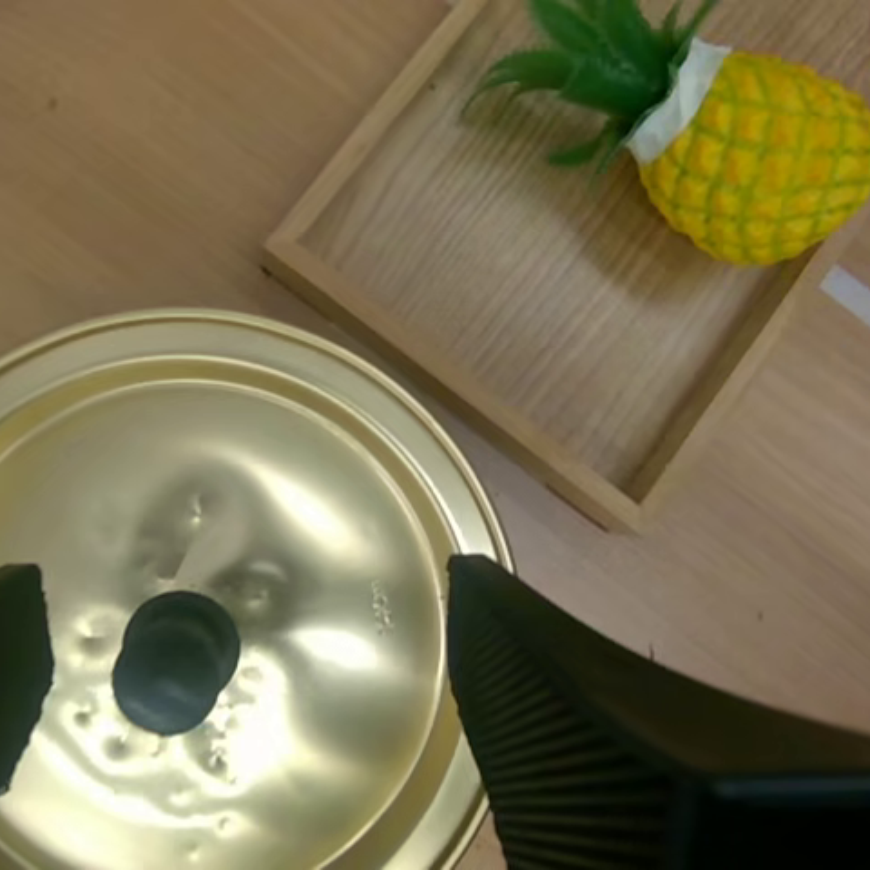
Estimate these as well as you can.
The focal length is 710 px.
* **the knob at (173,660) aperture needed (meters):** 0.024
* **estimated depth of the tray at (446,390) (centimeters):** 23.7
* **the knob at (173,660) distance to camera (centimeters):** 14.5
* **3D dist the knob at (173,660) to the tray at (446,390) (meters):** 0.131
